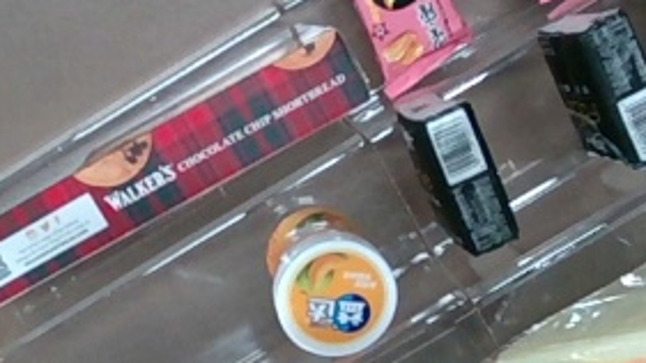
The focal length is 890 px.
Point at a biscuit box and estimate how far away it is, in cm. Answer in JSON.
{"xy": [8, 253], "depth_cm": 44.4}
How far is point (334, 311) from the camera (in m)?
0.397
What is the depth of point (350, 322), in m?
0.399
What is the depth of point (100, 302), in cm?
54.2
